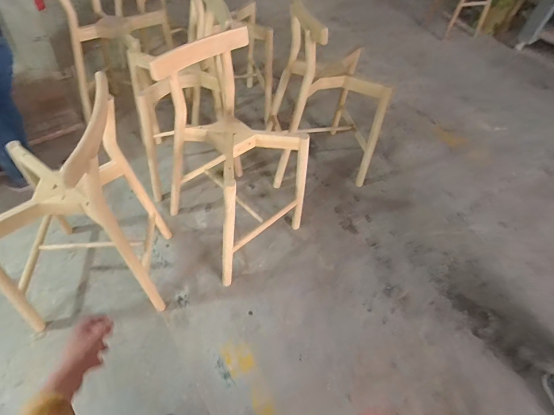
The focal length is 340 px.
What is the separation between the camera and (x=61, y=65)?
2.267m

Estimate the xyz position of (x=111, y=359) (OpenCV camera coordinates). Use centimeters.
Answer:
(-60.5, 55.4, 118.5)

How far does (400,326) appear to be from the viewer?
4.808 feet

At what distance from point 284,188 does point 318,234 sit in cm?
29.0

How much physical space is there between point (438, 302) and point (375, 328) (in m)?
0.337

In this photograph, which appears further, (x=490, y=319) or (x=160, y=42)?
(x=160, y=42)

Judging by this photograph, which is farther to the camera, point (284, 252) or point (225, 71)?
point (284, 252)

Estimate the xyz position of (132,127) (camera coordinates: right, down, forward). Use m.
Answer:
(-0.938, -0.519, 2.114)

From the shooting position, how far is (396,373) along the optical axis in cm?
134.8

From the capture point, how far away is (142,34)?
1990 millimetres

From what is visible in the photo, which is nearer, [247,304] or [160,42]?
[247,304]

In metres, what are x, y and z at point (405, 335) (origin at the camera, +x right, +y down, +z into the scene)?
(0.518, 0.525, 1.443)

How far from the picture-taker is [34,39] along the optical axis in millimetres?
2079

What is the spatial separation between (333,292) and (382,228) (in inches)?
20.89

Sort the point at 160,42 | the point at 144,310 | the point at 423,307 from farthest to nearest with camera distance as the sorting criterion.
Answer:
the point at 160,42 → the point at 423,307 → the point at 144,310

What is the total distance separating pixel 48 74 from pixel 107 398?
2.082 m

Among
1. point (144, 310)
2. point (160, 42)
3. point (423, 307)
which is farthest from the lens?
point (160, 42)

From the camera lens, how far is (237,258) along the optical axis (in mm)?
1576

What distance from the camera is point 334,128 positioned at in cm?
202.8

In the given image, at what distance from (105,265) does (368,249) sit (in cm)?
122.1

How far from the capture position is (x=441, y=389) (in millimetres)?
1338

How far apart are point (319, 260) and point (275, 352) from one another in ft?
1.578

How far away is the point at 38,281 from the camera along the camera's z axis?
130.4 cm
